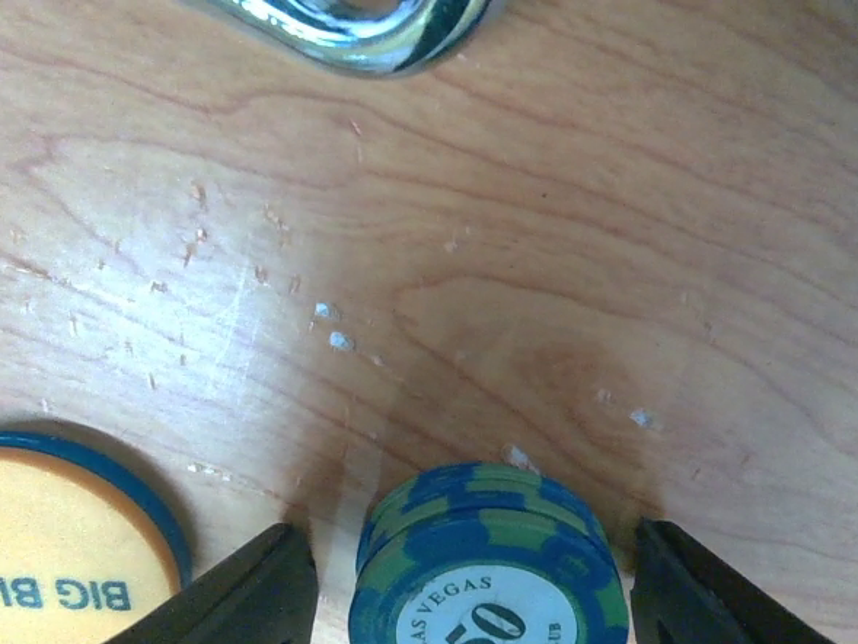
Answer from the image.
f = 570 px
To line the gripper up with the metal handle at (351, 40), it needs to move 1.3 cm left.
